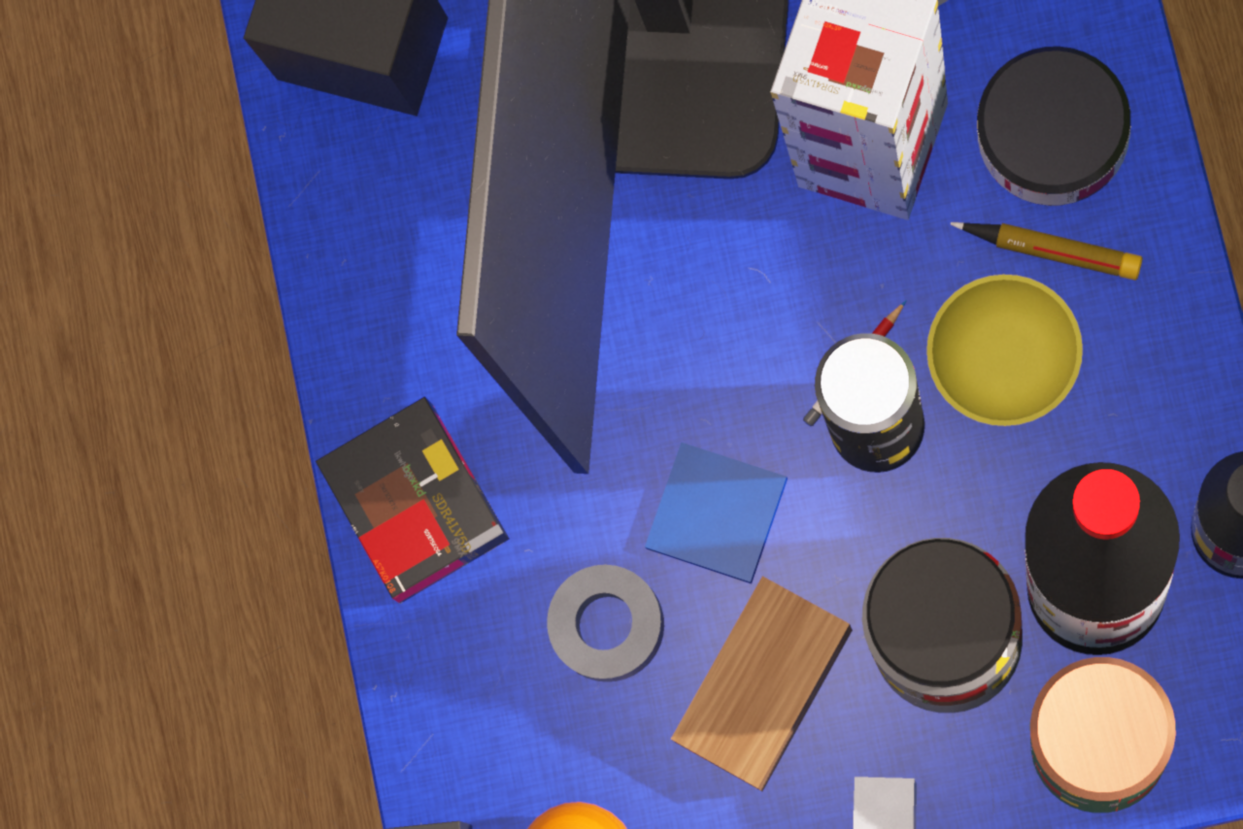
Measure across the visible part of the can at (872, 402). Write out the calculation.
Real size: about 5.1 cm
Edge pixels: (824, 418), (918, 387)
Size in pixels = sqrt((918 - 824)^2 + (418 - 387)^2) = 99 px
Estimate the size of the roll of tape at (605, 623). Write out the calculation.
Real size: about 6.6 cm
Edge pixels: (564, 582), (647, 665)
Size in pixels = sqrt((647 - 564)^2 + (665 - 582)^2) = 117 px
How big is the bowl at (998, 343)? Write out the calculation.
Real size: about 8.4 cm
Edge pixels: (950, 296), (1058, 403)
Size in pixels = sqrt((1058 - 950)^2 + (403 - 296)^2) = 152 px
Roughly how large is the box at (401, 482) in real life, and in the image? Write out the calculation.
Real size: about 9.5 cm
Edge pixels: (370, 428), (453, 572)
Size in pixels = sqrt((453 - 370)^2 + (572 - 428)^2) = 166 px
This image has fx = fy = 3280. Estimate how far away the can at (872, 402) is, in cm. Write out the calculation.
Distance from the camera = focal length * real size / size in pixels = 3280 * 5.1 / 99 = 169.0 cm
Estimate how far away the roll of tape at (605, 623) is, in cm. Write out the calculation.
Distance from the camera = focal length * real size / size in pixels = 3280 * 6.6 / 117 = 185.0 cm
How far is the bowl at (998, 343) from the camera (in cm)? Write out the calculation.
Distance from the camera = focal length * real size / size in pixels = 3280 * 8.4 / 152 = 181.3 cm
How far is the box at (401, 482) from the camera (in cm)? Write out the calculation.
Distance from the camera = focal length * real size / size in pixels = 3280 * 9.5 / 166 = 187.7 cm
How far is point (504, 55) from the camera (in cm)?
145.0
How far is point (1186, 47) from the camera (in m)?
2.803
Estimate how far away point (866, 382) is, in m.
1.705
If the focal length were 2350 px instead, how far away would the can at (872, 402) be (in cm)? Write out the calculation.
Distance from the camera = focal length * real size / size in pixels = 2350 * 5.1 / 99 = 121.1 cm
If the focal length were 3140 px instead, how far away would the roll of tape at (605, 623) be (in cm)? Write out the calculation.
Distance from the camera = focal length * real size / size in pixels = 3140 * 6.6 / 117 = 177.1 cm
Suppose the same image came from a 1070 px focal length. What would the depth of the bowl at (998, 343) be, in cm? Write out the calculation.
Distance from the camera = focal length * real size / size in pixels = 1070 * 8.4 / 152 = 59.1 cm
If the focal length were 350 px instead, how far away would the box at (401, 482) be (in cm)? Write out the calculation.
Distance from the camera = focal length * real size / size in pixels = 350 * 9.5 / 166 = 20.0 cm
